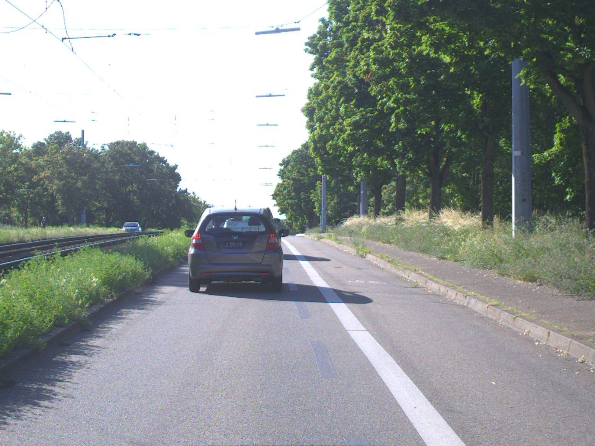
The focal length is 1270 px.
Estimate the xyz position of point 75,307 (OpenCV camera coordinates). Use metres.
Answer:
(-2.67, 1.01, 15.25)

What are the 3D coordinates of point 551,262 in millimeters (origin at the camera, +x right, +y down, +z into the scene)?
(4523, 694, 22734)

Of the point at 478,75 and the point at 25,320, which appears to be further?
the point at 478,75

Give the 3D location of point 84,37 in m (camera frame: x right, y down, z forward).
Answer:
(-5.40, -4.66, 32.20)

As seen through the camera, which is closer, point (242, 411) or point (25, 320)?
point (242, 411)

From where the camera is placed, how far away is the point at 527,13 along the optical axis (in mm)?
22062

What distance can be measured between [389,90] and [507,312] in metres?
20.6

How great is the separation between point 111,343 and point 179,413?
483 centimetres

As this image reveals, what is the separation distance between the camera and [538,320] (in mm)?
16248

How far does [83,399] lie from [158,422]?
124 cm

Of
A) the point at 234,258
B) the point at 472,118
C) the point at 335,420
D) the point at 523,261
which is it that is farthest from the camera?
the point at 472,118

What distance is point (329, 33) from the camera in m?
58.7

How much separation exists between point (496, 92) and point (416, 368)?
81.0 ft

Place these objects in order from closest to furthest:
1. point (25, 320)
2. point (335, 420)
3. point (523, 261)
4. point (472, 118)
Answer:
point (335, 420) → point (25, 320) → point (523, 261) → point (472, 118)

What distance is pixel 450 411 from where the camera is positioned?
970cm

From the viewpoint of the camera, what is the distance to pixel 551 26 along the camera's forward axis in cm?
2313

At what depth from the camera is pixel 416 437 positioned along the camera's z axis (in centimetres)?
848

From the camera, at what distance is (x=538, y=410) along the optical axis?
32.3 feet

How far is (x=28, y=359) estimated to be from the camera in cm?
1153

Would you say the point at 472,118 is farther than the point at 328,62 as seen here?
No

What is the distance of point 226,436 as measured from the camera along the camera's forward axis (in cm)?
837

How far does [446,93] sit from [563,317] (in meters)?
20.9

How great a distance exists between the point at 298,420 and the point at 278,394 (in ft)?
4.44
